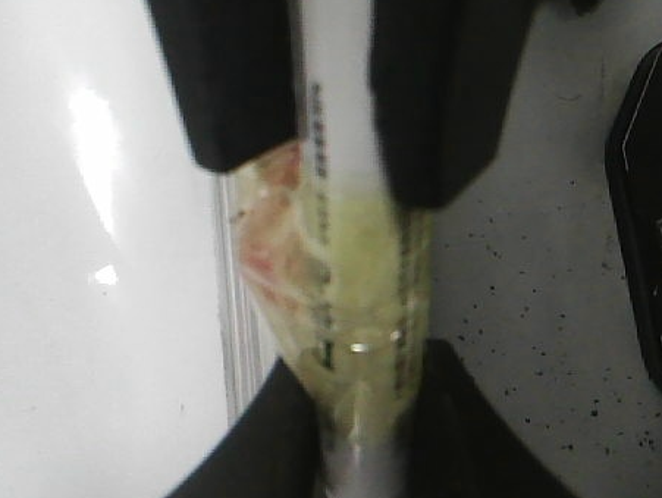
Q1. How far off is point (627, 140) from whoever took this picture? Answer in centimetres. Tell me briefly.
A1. The distance between the lens and point (627, 140) is 92.2 centimetres.

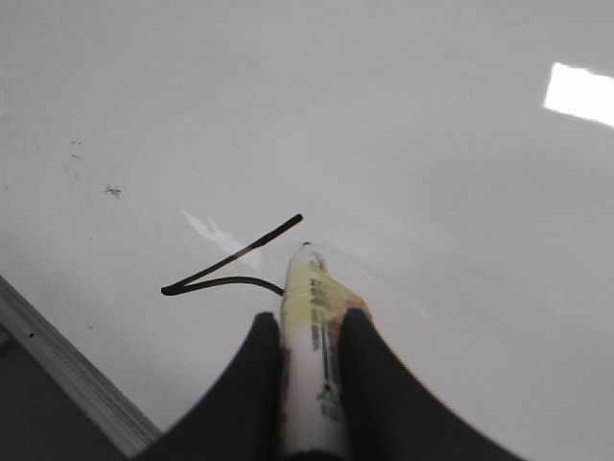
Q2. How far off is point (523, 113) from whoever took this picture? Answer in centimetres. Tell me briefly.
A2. The distance between the lens and point (523, 113) is 18.4 centimetres.

